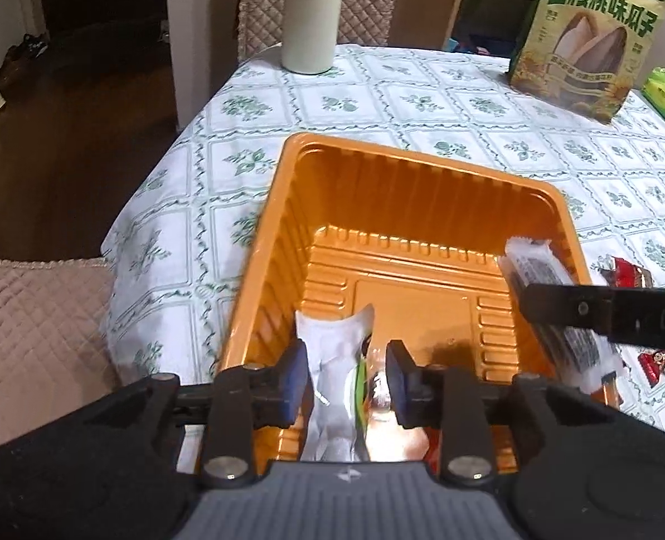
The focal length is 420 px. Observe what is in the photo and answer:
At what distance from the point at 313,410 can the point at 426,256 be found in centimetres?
15.3

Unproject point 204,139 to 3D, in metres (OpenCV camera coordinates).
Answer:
(-0.123, -0.124, 0.371)

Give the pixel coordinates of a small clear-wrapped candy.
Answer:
(377, 391)

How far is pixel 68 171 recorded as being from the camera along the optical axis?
133.5cm

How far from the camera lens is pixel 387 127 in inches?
16.27

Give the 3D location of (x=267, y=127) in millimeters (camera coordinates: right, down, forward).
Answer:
(-65, -139, 390)

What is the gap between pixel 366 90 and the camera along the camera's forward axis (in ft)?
1.468

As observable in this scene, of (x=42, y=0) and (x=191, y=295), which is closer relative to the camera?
(x=191, y=295)

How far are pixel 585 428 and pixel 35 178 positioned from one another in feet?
5.828

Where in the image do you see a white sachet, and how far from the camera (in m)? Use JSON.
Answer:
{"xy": [335, 374], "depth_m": 0.225}

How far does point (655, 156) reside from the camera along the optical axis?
49.4 centimetres

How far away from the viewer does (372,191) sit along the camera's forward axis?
29.6 centimetres

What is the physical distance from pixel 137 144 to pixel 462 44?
1.241 meters

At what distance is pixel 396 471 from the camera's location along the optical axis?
2.44 inches

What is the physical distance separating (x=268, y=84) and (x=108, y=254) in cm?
25.7

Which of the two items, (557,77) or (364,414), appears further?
(557,77)

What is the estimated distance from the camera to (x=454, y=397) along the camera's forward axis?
0.087 m

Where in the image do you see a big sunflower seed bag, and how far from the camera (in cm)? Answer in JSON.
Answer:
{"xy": [591, 32], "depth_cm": 40.7}

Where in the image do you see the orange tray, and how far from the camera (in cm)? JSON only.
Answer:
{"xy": [418, 185], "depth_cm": 29.0}

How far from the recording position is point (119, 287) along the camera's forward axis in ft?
1.002

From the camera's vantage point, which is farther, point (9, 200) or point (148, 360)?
point (9, 200)
